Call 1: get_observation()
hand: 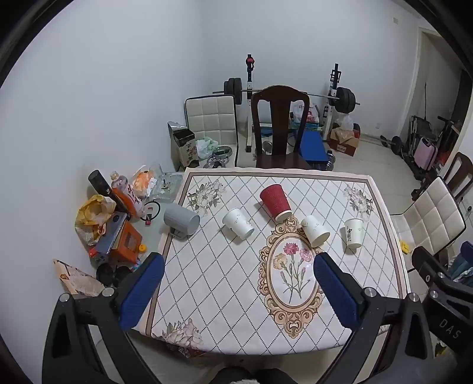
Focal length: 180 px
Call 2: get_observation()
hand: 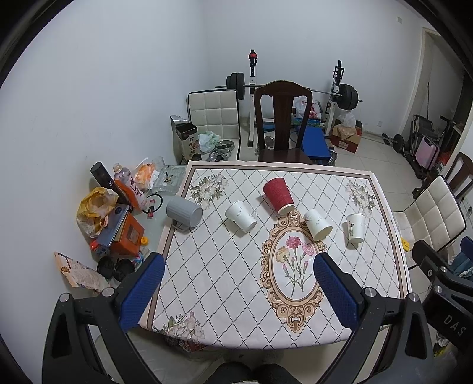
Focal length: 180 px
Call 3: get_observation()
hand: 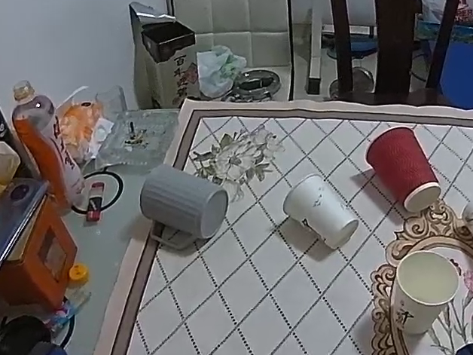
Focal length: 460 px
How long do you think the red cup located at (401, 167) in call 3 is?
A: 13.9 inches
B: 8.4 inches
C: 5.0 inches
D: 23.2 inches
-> C
